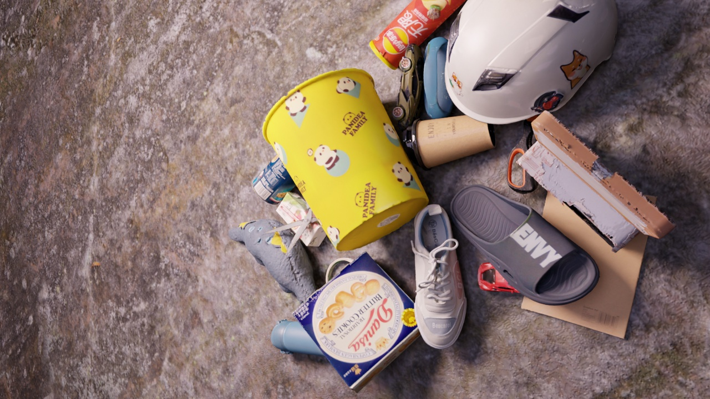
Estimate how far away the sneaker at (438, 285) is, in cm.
84.6
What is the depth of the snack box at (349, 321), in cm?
91.7
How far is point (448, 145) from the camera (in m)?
0.828
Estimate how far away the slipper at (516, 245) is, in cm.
78.0
